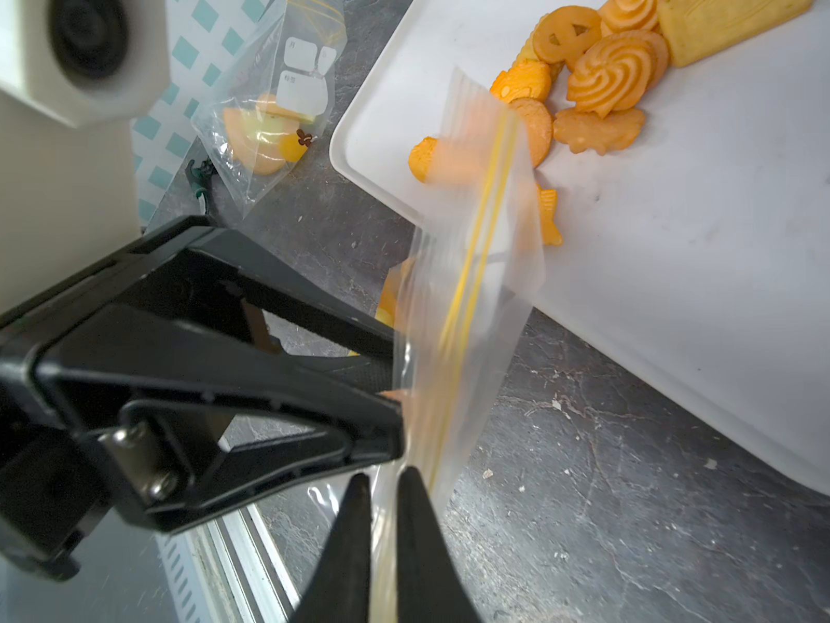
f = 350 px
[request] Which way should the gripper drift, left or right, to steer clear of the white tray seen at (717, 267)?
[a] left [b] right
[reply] a
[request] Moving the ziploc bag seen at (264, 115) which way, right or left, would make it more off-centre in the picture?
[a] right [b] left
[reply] b
